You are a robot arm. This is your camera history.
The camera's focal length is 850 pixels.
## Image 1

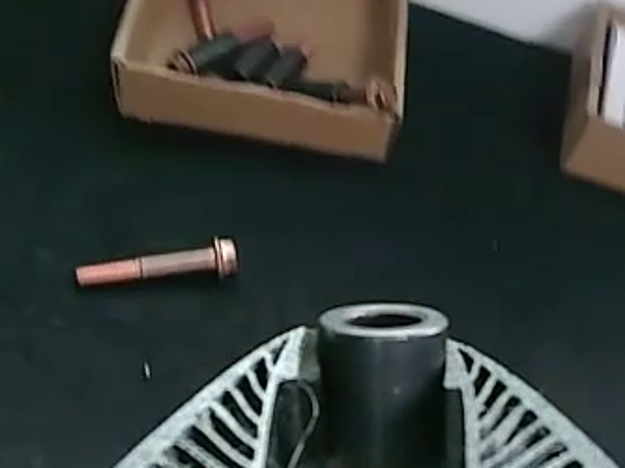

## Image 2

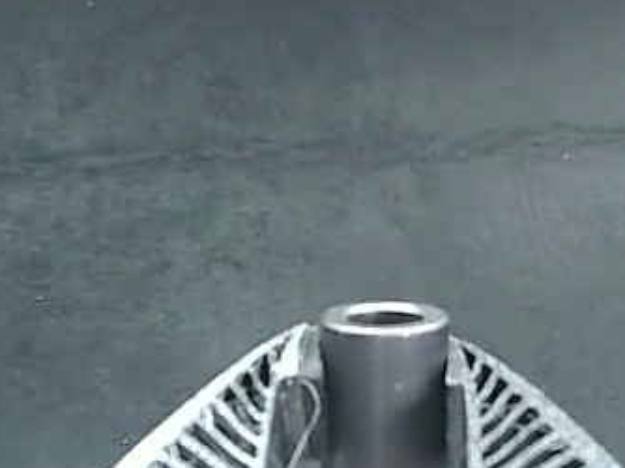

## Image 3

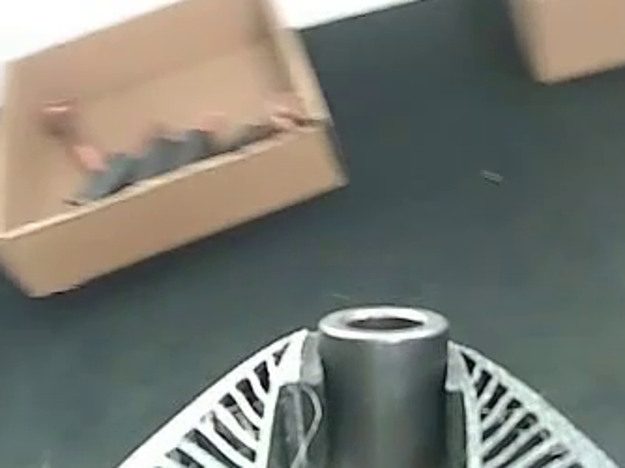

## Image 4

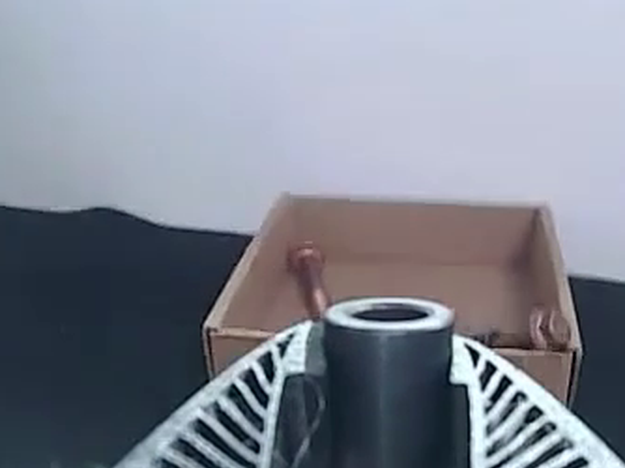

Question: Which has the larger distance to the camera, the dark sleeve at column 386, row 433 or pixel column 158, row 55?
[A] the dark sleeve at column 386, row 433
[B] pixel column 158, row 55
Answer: [B] pixel column 158, row 55

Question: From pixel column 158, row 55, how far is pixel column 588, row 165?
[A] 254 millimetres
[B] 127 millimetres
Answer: [A] 254 millimetres

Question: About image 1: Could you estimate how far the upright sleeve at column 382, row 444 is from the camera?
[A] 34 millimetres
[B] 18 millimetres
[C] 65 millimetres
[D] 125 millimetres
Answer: [D] 125 millimetres

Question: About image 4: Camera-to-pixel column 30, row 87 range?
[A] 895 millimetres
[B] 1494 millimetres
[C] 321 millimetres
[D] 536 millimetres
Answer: [D] 536 millimetres

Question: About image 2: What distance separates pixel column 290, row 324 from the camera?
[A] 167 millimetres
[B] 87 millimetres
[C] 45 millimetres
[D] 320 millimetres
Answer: [D] 320 millimetres

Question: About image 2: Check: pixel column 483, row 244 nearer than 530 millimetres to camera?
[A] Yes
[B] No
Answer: [A] Yes

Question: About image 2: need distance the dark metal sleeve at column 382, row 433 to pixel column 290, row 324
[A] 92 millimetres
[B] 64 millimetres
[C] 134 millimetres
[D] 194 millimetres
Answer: [D] 194 millimetres

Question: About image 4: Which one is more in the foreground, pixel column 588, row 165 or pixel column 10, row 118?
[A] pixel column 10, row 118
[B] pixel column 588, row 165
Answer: [B] pixel column 588, row 165

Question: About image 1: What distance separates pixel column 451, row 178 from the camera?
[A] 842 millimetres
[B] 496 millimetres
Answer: [B] 496 millimetres

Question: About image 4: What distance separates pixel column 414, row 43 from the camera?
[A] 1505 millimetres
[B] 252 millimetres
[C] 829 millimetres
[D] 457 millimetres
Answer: [D] 457 millimetres

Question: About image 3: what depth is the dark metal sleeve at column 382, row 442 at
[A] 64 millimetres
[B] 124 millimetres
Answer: [B] 124 millimetres

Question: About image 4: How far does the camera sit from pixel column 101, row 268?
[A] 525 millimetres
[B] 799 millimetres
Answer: [A] 525 millimetres

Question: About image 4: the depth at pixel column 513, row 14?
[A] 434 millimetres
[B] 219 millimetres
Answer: [A] 434 millimetres

